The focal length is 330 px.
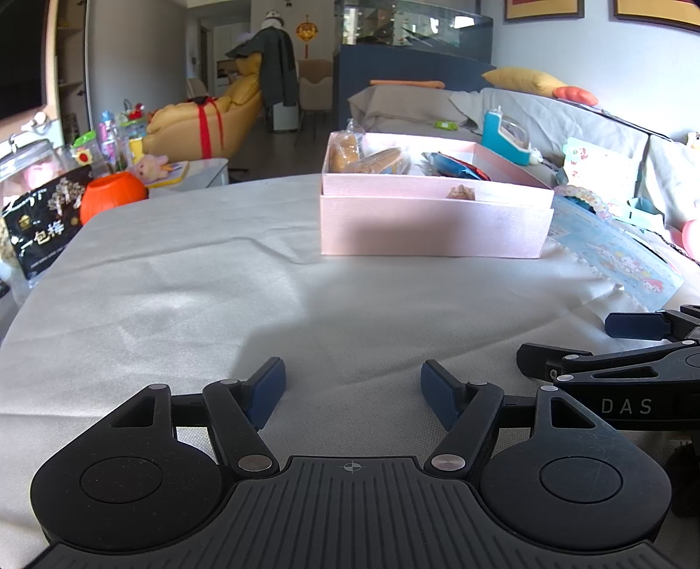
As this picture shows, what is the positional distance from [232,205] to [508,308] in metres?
0.299

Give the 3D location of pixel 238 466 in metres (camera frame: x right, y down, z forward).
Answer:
(-0.024, 0.037, 0.059)

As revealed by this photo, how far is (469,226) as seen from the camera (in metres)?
0.243

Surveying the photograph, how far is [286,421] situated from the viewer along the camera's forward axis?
0.138 meters

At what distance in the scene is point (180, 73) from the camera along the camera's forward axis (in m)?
3.614

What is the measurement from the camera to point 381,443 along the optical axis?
0.130m

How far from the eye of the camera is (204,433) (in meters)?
0.125

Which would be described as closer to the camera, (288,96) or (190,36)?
(288,96)

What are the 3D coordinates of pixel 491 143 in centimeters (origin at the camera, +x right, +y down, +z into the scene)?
(44.9, -46.4, 89.7)

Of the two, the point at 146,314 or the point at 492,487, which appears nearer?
the point at 492,487

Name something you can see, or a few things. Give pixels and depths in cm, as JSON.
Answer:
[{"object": "pale cloth", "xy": [218, 306], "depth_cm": 20.3}]

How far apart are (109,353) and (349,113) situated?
1.857 metres

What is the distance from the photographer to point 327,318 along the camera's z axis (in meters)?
0.197

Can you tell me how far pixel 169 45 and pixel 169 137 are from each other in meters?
3.475

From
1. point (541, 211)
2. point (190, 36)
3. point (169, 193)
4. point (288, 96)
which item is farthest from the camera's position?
point (190, 36)

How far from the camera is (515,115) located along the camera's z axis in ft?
4.055

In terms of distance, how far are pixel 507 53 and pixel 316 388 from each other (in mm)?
2162

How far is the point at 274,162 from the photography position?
241.6cm
